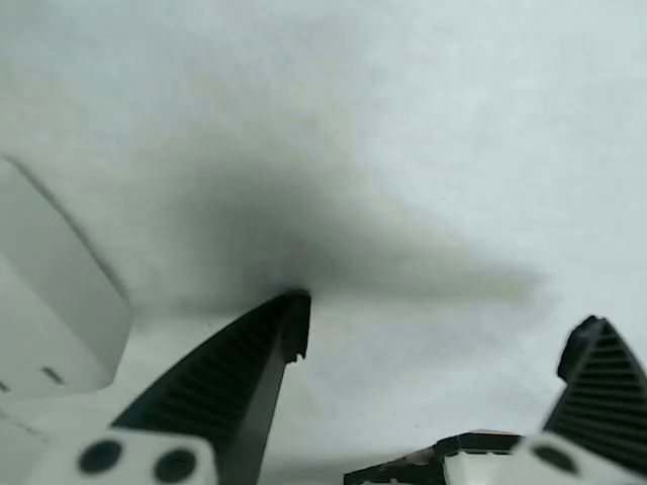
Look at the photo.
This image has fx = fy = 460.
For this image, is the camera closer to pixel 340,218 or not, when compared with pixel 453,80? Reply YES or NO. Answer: NO
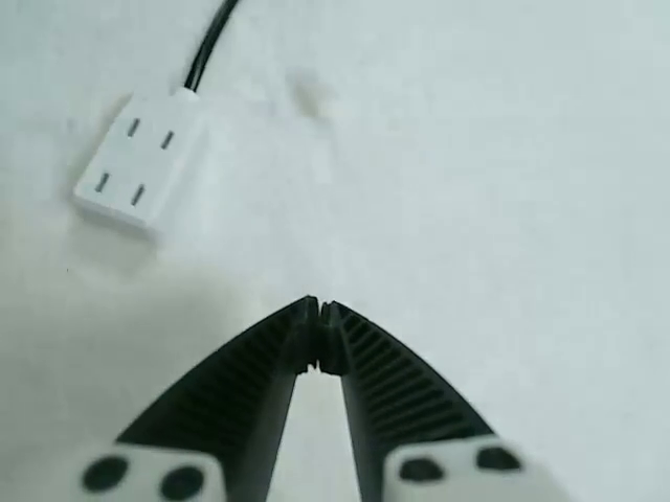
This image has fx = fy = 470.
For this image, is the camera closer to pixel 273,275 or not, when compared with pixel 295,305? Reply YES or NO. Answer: NO
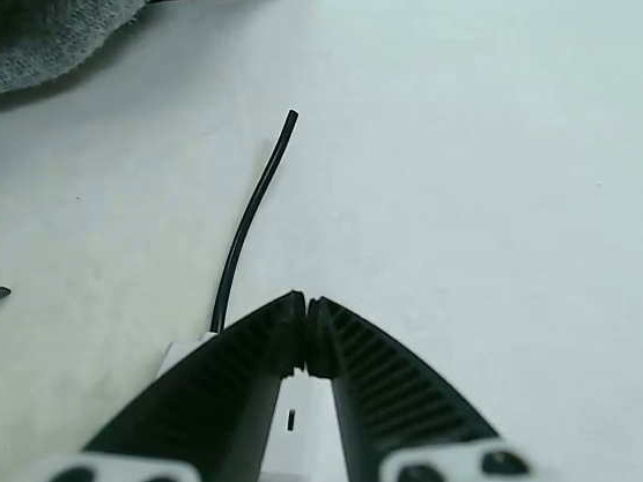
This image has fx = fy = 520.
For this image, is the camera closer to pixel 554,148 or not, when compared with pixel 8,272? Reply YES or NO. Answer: NO
